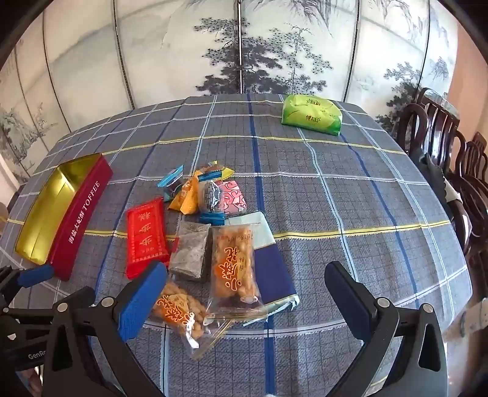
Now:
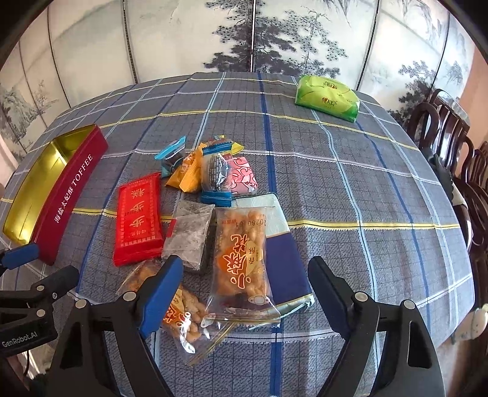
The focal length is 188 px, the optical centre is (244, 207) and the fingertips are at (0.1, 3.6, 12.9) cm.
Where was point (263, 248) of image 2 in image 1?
[251, 257]
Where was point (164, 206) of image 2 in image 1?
[168, 227]
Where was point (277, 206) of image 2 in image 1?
[264, 222]
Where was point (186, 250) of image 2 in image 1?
[188, 262]
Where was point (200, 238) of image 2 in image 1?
[199, 252]
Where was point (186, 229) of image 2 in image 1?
[187, 245]
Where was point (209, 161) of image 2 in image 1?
[204, 187]
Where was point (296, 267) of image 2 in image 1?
[281, 272]
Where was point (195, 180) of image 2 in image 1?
[193, 203]
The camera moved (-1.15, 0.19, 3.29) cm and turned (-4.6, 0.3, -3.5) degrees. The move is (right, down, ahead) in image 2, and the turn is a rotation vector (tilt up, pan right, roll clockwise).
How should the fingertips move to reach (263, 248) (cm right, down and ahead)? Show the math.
Same point in image 1: (251, 257)
Lens distortion: small
With the camera's turn undone = (251, 257) rotated by (4.6, -0.3, 3.5) degrees = (247, 241)
Disparity in x = 247 - 263 = -16 px
Pixels from centre = 247 - 244 = 3 px
Depth = (focal length * move right - pixels from centre * move ahead) / disparity = (188 * (-1.15) - 3 * 3.29) / (-16) = (-216.2 - 9.87) / (-16) = -226.07 / (-16) = 14.1 cm
Right of the camera = (x - centre x) * depth / focal length = (263 - 244) * 14.1 / 188 = 1.4 cm
Down from the camera = (y - centre y) * depth / focal length = (248 - 207) * 14.1 / 188 = 3.1 cm
Offset = (right, down, depth) - fingertips = (1.4, 3.1, 14.1) - (0.1, 3.6, 12.9) = (1.3, -0.5, 1.2) cm
If I closed now, would that point be between the fingertips? maybe
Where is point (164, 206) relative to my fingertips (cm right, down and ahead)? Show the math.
Same point in image 1: (168, 227)
Lens distortion: small
With the camera's turn undone = (168, 227) rotated by (4.6, -0.3, 3.5) degrees = (167, 207)
Disparity in x = 167 - 164 = 3 px, too small to triangulate
Depth by eye ≈ 19.3 cm
Right of the camera ≈ -8.8 cm
Down from the camera ≈ -0.1 cm
Offset = (right, down, depth) - fingertips = (-8.8, -0.1, 19.3) - (0.1, 3.6, 12.9) = (-8.9, -3.7, 6.4) cm
If I closed now, would that point be between the fingertips? no
